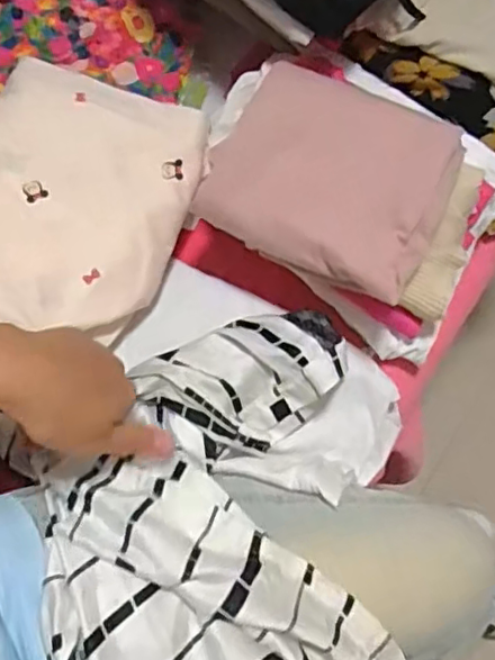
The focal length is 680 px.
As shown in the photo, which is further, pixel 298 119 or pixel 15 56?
pixel 15 56

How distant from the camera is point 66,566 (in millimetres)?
450

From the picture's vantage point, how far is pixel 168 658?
44.4 centimetres

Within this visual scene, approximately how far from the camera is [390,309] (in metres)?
0.563

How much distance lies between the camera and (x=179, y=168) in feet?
1.841

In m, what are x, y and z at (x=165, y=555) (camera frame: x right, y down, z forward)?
(-0.050, 0.138, 0.452)

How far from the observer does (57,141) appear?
1.758 feet

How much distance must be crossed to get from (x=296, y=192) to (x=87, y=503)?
0.259 metres

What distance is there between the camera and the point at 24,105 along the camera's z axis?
0.544 metres

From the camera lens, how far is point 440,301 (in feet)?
1.825

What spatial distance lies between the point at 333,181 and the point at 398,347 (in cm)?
16.6

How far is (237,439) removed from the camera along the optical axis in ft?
1.786

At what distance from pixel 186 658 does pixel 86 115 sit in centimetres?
40.2

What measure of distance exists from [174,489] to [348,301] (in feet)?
0.663

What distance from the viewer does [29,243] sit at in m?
0.523

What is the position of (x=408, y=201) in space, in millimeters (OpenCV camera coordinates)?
(126, -100, 518)

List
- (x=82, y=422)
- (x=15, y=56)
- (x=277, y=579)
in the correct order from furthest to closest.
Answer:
(x=15, y=56), (x=277, y=579), (x=82, y=422)

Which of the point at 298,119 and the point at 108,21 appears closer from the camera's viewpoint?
the point at 298,119

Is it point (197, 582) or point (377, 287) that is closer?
point (197, 582)

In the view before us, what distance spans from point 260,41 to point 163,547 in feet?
1.489

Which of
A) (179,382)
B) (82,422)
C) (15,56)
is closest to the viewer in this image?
(82,422)

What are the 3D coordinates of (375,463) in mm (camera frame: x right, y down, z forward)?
(108, 110, 593)

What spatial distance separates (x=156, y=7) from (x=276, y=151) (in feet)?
0.828
